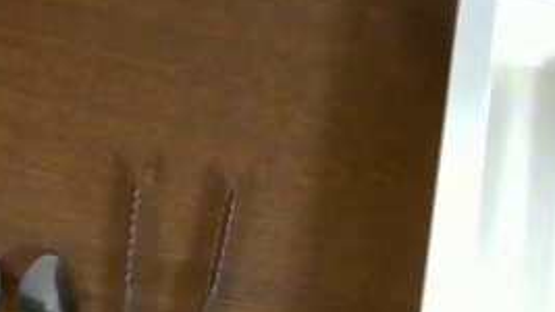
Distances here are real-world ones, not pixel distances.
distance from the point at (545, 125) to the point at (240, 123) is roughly 147 millimetres
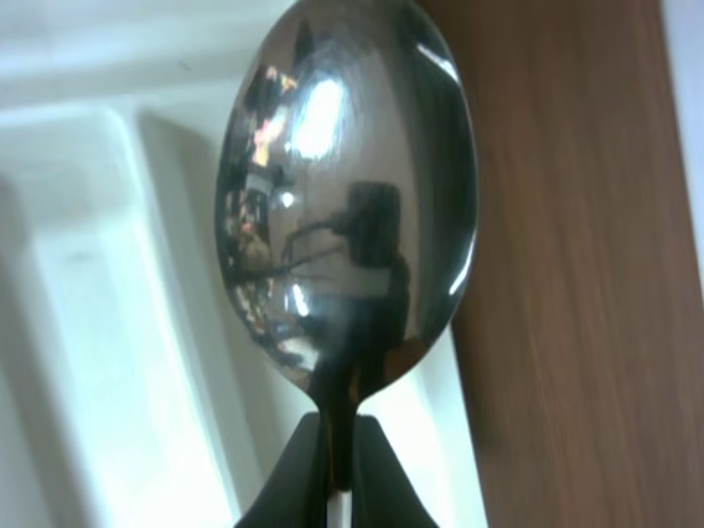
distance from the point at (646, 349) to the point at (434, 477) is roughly 195 millimetres
